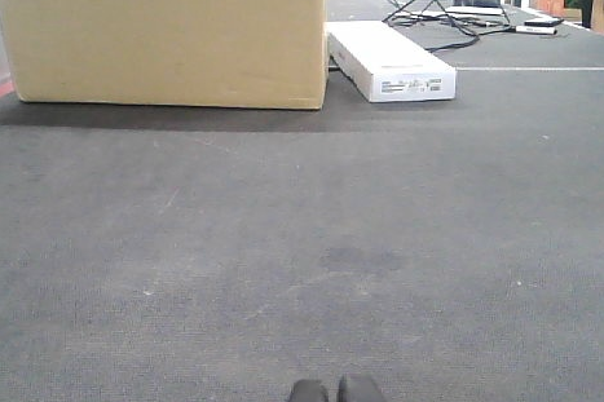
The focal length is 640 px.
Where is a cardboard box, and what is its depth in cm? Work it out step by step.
Position in the image: (162, 38)
Edges: (5, 45), (325, 45)
Span in pixels = 325 − 5 = 320 px
Physical span ≈ 45.2 cm
Depth = focal length × physical span / span in pixels = 640 × 45.2 / 320 = 90.4 cm
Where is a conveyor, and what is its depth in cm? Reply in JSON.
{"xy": [455, 237], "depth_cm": 56.6}
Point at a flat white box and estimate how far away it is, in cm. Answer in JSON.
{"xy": [389, 63], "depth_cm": 104.8}
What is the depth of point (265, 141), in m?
0.817
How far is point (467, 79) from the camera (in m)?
1.176
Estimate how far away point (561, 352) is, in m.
0.412
